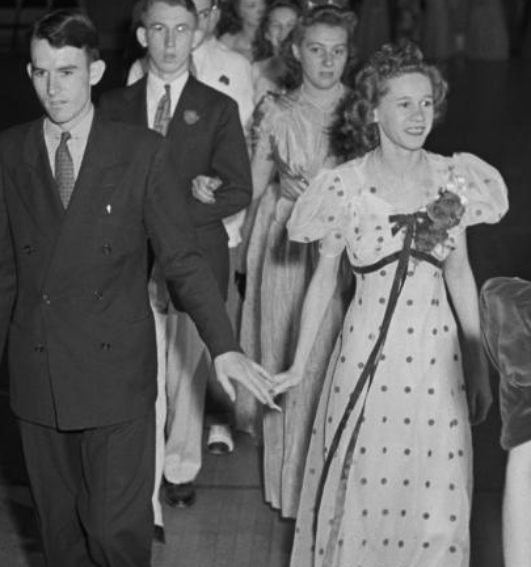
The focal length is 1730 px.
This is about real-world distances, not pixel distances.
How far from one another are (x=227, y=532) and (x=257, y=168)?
1129 mm

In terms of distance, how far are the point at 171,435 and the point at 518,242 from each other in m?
4.21

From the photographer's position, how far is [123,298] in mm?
3887

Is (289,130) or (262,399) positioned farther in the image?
(289,130)

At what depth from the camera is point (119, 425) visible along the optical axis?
3898 millimetres

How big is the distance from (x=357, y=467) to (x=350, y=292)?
94 cm

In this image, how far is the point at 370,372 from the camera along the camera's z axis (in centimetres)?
392

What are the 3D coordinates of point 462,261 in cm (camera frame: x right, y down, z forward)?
(45, -5, 395)

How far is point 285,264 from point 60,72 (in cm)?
181

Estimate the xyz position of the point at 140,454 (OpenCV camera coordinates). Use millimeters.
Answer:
(-285, 391, 3971)

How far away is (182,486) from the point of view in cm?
546

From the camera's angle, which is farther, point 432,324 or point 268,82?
point 268,82

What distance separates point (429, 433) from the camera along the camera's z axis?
3.90 m

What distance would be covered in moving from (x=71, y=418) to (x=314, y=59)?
1681mm

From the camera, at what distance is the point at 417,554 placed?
155 inches

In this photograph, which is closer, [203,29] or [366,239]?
[366,239]

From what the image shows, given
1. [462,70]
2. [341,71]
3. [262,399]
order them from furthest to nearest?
[462,70]
[341,71]
[262,399]

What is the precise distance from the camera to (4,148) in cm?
391

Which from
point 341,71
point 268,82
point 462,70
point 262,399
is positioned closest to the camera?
point 262,399

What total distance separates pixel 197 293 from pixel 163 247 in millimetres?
133

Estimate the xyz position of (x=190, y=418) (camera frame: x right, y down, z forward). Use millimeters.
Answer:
(-234, 420, 5422)

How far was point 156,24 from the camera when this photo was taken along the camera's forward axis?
4.91 metres

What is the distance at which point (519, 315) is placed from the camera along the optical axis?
9.26 feet
